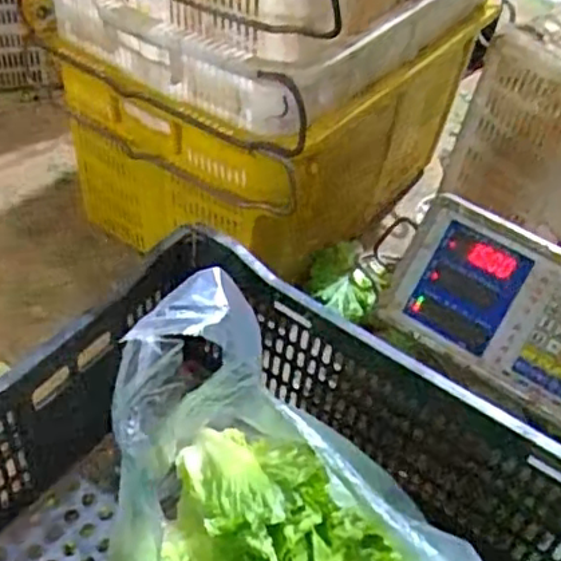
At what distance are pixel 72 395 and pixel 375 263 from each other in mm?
646

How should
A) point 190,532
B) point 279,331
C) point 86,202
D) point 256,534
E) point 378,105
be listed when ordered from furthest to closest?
point 86,202, point 378,105, point 279,331, point 190,532, point 256,534

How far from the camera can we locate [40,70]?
150.0 cm

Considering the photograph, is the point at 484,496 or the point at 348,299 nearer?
the point at 484,496

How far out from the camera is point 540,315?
744mm

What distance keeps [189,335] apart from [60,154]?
3.217 ft

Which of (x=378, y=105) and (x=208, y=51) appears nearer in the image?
(x=208, y=51)

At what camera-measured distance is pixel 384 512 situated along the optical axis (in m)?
0.568

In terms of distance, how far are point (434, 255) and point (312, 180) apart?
0.285 meters

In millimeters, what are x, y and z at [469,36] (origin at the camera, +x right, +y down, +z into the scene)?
(304, -393, 1205)

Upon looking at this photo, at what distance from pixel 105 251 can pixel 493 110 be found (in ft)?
2.140

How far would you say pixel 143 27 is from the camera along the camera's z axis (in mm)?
908

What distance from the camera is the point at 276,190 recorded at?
0.960 metres

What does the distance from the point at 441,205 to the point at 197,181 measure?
387 millimetres

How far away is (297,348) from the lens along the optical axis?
840 millimetres

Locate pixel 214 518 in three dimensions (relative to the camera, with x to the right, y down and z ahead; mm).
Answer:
(-60, 212, 693)

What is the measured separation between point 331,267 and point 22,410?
0.640 m

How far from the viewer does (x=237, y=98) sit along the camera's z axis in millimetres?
901

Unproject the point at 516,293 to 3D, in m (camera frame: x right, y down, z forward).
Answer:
(0.229, 0.012, 0.754)

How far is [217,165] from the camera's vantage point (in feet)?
3.227

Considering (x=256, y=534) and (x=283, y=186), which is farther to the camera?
(x=283, y=186)

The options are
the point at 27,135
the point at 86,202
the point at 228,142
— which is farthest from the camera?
the point at 27,135

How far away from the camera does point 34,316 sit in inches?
45.95
